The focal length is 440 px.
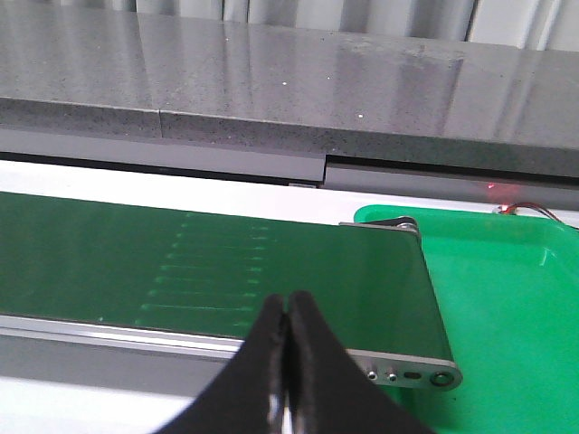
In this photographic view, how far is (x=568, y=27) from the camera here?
1027mm

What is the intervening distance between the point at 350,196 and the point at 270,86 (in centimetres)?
22.1

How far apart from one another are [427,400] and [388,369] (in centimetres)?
7.6

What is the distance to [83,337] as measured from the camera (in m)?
0.308

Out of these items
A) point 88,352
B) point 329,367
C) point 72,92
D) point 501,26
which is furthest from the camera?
point 501,26

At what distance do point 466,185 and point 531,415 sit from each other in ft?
1.064

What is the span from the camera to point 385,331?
32.0 cm

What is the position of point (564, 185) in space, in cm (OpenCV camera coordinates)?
(36.7, -2.7, 59.4)

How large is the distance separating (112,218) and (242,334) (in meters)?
0.185

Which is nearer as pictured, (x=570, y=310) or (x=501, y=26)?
(x=570, y=310)

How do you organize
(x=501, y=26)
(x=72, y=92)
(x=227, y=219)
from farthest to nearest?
(x=501, y=26)
(x=72, y=92)
(x=227, y=219)

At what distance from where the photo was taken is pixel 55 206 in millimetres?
423

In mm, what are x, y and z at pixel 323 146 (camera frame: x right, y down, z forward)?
(48, -79, 578)

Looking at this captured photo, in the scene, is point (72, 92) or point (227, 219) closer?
point (227, 219)

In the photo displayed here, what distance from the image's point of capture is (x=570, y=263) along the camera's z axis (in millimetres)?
495

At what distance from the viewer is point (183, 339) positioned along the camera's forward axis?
1.011 ft

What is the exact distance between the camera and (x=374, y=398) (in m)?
0.069

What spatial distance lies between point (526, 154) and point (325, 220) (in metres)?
0.267

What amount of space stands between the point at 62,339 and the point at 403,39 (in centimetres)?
95.5

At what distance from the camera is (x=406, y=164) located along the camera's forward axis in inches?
23.75

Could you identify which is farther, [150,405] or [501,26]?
[501,26]

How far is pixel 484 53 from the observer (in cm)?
96.5

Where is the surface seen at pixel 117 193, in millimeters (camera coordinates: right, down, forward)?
(-215, -17, 568)
